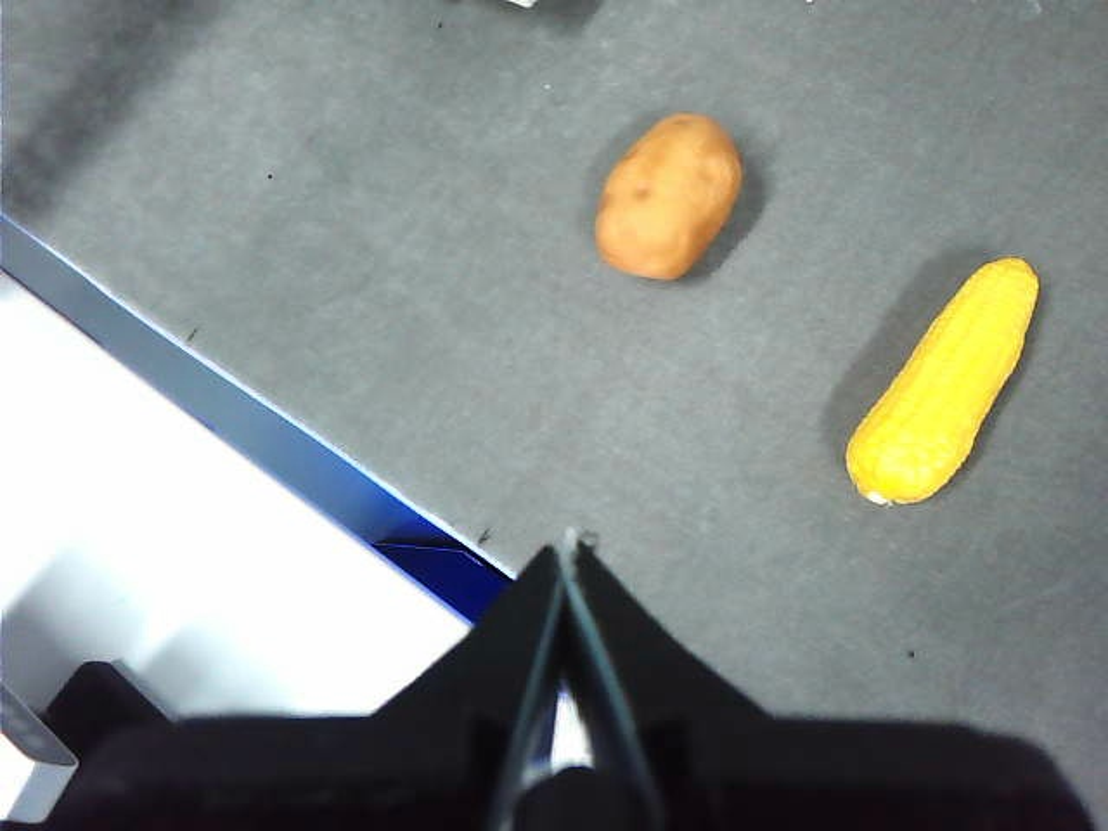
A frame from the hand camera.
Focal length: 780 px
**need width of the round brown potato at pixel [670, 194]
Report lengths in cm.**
6 cm or so.

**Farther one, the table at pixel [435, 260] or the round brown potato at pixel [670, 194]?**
The table, it's more distant.

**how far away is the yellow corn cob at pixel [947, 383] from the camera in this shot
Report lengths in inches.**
The depth is 14 in.

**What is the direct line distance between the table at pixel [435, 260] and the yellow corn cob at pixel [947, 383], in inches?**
Best guess: 11 in.

